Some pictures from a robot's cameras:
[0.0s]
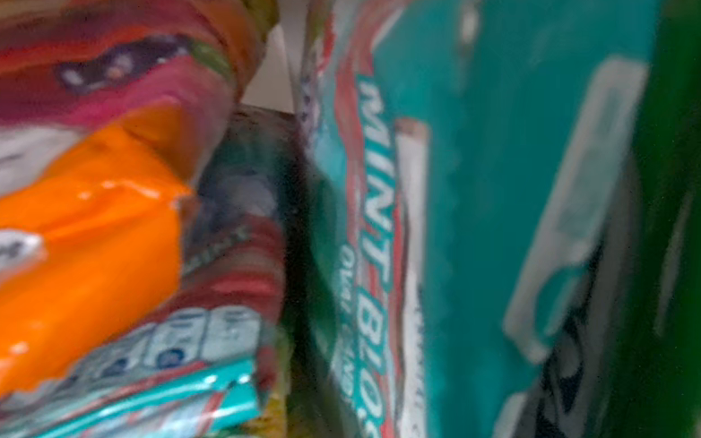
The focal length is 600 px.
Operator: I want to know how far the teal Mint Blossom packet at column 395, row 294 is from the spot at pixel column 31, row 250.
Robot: 46 millimeters.
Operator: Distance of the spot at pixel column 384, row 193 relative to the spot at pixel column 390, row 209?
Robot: 2 millimeters.
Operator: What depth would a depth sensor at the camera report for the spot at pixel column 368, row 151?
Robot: 80 millimeters.
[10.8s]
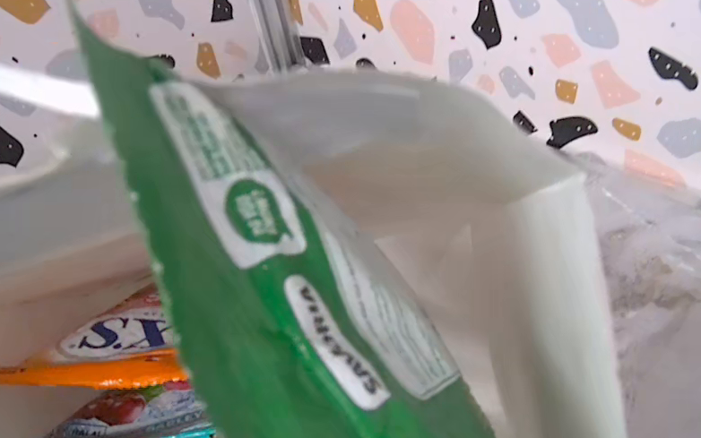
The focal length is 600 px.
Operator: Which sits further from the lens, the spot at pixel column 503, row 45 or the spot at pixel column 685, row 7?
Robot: The spot at pixel column 503, row 45.
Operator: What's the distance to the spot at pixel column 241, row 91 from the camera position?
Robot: 98 millimeters.
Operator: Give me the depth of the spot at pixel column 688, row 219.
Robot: 441 millimeters.
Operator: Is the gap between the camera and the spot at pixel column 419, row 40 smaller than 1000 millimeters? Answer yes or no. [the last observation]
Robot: Yes.
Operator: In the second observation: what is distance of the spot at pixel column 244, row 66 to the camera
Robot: 769 millimeters.
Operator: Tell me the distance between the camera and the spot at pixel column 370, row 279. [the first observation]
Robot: 82 millimeters.
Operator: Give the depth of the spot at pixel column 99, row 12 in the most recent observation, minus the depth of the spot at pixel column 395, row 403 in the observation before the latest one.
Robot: 563 millimeters.
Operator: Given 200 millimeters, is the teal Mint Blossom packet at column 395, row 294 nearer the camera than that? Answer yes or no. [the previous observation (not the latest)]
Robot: Yes.
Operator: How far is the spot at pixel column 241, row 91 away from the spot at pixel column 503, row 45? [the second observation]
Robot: 507 millimeters.
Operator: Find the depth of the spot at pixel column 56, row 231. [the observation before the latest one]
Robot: 81 millimeters.
